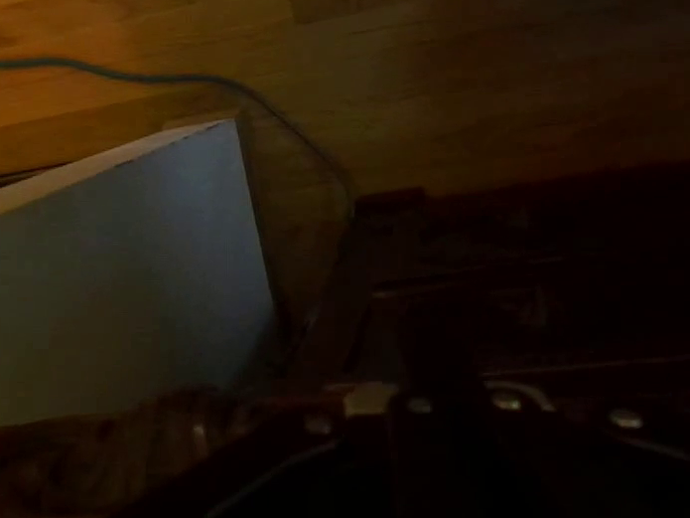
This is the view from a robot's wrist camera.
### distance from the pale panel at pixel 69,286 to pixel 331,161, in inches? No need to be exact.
22 inches

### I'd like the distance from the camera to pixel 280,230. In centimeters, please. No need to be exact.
113 centimeters

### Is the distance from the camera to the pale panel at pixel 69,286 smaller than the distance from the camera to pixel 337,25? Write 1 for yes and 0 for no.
1

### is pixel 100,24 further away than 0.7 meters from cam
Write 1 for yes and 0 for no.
1

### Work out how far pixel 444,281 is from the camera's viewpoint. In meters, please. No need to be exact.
0.68 meters

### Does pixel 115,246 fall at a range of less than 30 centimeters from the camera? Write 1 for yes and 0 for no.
0

